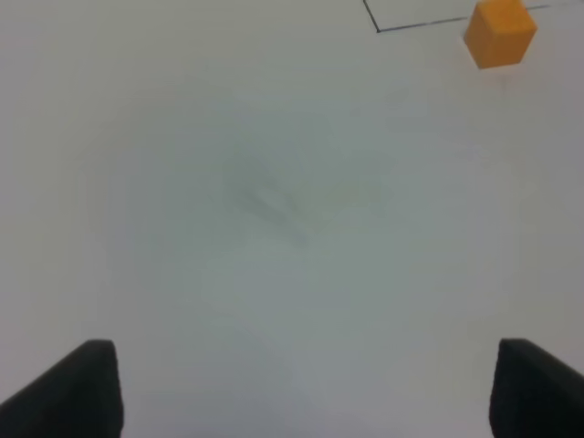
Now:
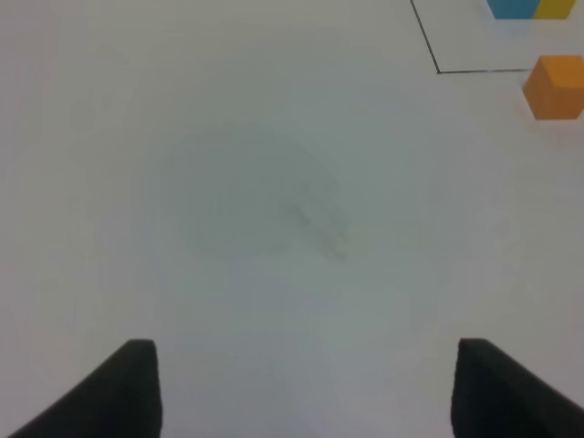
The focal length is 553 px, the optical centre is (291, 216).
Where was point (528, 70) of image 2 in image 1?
[467, 18]
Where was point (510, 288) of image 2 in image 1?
[470, 244]
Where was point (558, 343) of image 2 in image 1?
[522, 292]
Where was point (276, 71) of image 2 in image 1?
[212, 50]
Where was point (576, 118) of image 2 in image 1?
[519, 62]
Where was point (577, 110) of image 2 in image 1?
[519, 55]
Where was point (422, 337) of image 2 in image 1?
[389, 305]
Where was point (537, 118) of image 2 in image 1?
[480, 67]
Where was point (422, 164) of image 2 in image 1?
[371, 130]
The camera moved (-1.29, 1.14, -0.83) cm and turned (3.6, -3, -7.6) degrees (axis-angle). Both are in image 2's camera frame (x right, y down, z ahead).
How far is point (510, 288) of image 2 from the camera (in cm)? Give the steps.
Same point in image 1: (470, 244)
Lens distortion: small
Corrected for the turn = (470, 244) rotated by (-3.6, 3, 7.6) degrees = (496, 306)
Shift in y = 306 − 288 = 18 px
Pixels from centre = 306 − 216 = 90 px
Depth = (focal length × move down − pixels from centre × move ahead) ÷ shift = (553 × 1.14 − 90 × (-0.83)) ÷ 18 = (630.42 − (-74.7)) ÷ 18 = 705.12 ÷ 18 = 39.2 cm
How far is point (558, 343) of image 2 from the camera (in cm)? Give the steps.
Same point in image 1: (522, 292)
Lens distortion: small
Corrected for the turn = (522, 292) rotated by (-3.6, 3, 7.6) degrees = (545, 363)
Shift in y = 363 − 343 = 20 px
Pixels from centre = 363 − 216 = 147 px
Depth = (focal length × move down − pixels from centre × move ahead) ÷ shift = (553 × 1.14 − 147 × (-0.83)) ÷ 20 = (630.42 − (-122.01)) ÷ 20 = 752.43 ÷ 20 = 37.6 cm
